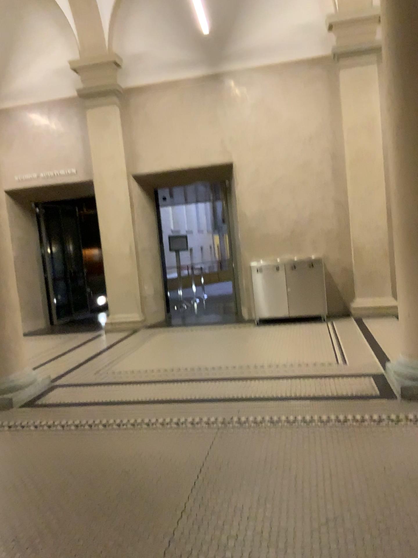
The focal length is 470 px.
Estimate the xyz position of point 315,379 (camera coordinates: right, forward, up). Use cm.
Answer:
(105, 454, -104)

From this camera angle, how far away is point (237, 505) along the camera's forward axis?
8.28ft

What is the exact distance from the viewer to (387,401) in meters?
3.84

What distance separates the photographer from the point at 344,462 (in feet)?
9.45

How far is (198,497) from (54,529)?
782 millimetres

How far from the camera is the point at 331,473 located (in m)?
2.77

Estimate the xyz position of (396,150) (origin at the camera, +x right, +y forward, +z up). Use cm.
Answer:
(157, 388, 102)

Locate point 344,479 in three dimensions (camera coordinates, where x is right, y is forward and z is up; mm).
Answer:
(782, 2678, -1187)

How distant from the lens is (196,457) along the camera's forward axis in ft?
10.3

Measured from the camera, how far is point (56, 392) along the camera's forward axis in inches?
186

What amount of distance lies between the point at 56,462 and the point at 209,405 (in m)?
1.38

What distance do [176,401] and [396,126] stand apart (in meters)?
3.06

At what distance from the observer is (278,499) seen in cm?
255

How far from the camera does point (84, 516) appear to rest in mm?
2549

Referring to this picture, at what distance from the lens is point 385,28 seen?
3.91 meters

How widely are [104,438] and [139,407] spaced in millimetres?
634
